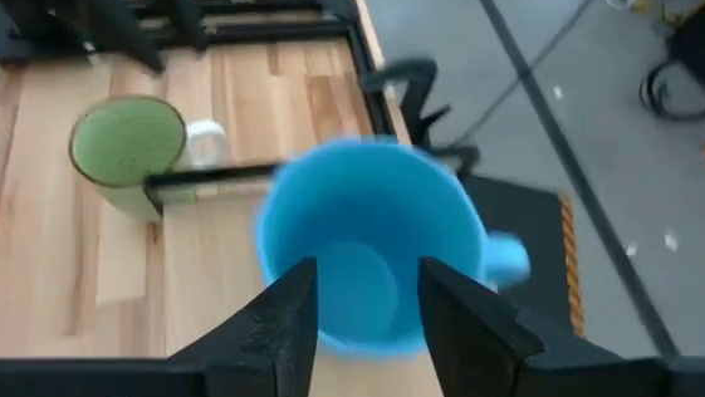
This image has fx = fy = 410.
**Quick one: the spot at (432, 19) or the spot at (574, 148), which is farther out from the camera? Answer in JSON.**
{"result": "spot at (432, 19)"}

**Checking: how far is the spot at (393, 210) from my camera right now? I need it in mm. Answer in JSON.**
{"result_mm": 206}

**Range to the spot at (125, 352)? I need it in mm. Answer in JSON.**
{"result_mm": 338}

**I'm wondering how far the spot at (562, 157) is from the spot at (432, 19). I need it in mm. Answer in JSON.**
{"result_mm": 863}

